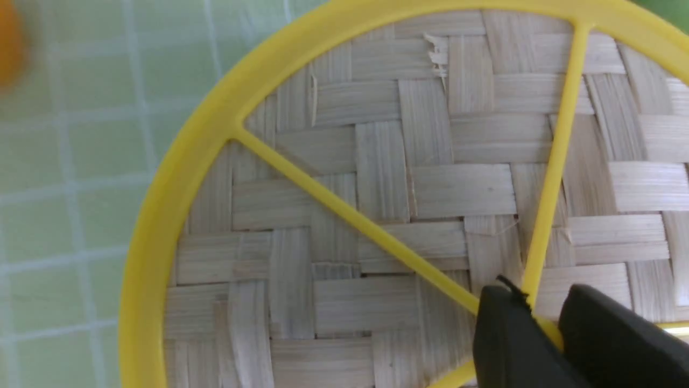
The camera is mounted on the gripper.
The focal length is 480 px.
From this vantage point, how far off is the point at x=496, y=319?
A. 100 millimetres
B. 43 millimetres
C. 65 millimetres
A.
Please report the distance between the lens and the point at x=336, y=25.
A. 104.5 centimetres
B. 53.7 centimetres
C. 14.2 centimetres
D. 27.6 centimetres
C.
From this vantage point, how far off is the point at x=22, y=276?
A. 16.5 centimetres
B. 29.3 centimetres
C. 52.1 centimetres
B.
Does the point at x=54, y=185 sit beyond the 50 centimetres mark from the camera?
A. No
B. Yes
A.
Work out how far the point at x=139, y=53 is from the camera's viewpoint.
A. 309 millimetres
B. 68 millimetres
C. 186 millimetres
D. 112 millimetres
A.
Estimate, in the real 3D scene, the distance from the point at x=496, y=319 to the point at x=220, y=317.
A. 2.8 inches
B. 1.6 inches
A.
